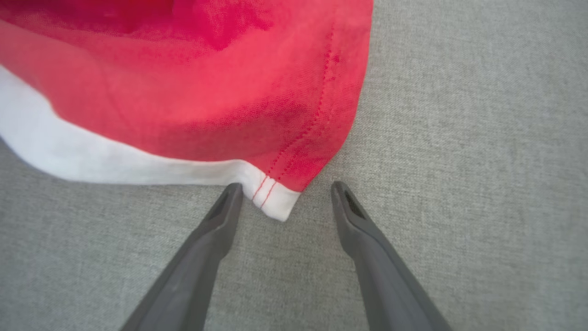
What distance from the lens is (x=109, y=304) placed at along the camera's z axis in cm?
9.8

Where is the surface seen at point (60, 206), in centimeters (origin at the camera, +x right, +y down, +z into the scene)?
(-11.8, 1.2, 10.8)

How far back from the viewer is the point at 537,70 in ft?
0.364

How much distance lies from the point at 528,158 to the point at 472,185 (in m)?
0.032

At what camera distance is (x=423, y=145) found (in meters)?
0.103

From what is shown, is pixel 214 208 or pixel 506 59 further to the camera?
pixel 506 59

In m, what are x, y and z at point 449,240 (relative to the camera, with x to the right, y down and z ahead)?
(0.067, 0.025, 0.094)

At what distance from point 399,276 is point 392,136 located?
6.5cm

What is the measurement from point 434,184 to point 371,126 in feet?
0.127

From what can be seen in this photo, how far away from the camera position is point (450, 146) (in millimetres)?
102

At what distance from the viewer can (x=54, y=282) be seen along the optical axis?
102 mm

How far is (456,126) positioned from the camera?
0.104 metres

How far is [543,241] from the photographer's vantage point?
92 millimetres

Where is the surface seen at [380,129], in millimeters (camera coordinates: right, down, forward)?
(41, -25, 105)

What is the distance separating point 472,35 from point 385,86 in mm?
63

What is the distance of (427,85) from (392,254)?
0.089 meters

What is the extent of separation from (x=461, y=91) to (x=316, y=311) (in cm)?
12.5

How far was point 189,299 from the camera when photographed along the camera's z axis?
60 millimetres

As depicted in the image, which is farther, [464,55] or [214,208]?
[464,55]

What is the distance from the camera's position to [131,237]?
103 mm
